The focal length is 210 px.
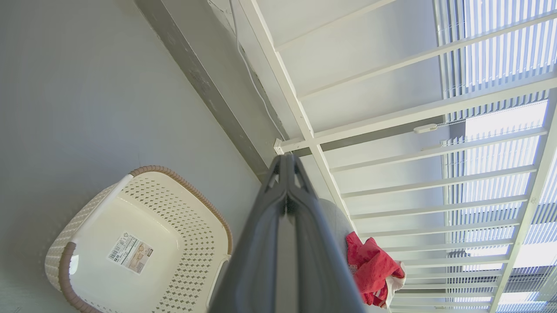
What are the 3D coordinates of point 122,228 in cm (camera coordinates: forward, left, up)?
(41.4, 31.3, -15.8)

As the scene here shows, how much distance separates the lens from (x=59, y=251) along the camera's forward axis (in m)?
0.241

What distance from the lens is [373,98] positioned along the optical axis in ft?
3.259

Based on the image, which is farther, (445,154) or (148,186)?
(445,154)

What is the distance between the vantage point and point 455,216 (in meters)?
1.083

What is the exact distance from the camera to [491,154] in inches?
33.69

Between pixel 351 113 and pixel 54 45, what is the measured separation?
1.049m

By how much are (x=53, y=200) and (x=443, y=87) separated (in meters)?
1.110

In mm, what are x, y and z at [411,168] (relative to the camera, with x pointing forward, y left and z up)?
(1142, -726, -106)

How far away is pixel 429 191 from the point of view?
1.113 m

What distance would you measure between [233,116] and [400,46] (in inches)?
28.22

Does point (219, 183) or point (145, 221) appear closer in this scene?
point (145, 221)

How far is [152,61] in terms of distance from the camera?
56.8 cm

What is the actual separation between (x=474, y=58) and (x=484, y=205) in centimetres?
73.7

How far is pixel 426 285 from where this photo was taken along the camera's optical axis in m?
1.586

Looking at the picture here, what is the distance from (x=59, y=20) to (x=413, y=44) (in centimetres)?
107.1

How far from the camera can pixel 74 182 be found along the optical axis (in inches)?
14.33

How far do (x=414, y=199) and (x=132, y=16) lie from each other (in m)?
1.462

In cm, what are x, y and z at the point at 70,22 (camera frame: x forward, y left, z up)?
(40.7, 42.7, 26.1)

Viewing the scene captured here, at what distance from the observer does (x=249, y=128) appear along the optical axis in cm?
80.4

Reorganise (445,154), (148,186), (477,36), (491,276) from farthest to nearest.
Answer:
(491,276) → (445,154) → (477,36) → (148,186)

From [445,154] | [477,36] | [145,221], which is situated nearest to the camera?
[145,221]

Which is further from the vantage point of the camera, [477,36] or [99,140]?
[477,36]
